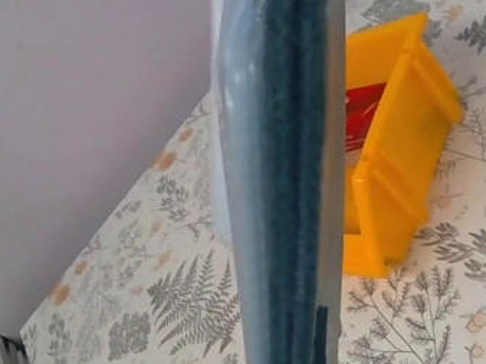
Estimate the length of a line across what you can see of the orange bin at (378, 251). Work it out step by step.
Physical size ~ 17.0 cm
Opposite edges: (402, 261), (404, 18)
Apparent size = sqrt((404 - 402)**2 + (261 - 18)**2) = 243 px
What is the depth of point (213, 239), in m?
0.590
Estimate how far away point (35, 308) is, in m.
0.812
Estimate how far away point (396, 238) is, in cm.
41.0
